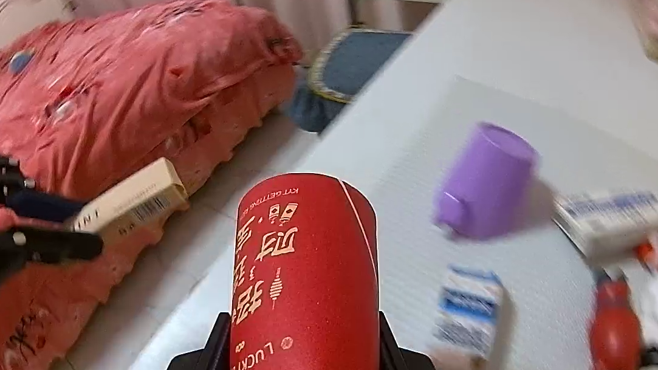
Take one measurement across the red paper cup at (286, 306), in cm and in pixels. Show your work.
Physical size: about 3.8 cm
Edge pixels: (231, 303), (379, 313)
Size in pixels = sqrt((379 - 231)^2 + (313 - 303)^2) = 148 px
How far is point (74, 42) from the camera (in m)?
1.628
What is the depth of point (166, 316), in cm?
112.0
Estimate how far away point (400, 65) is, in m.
0.424
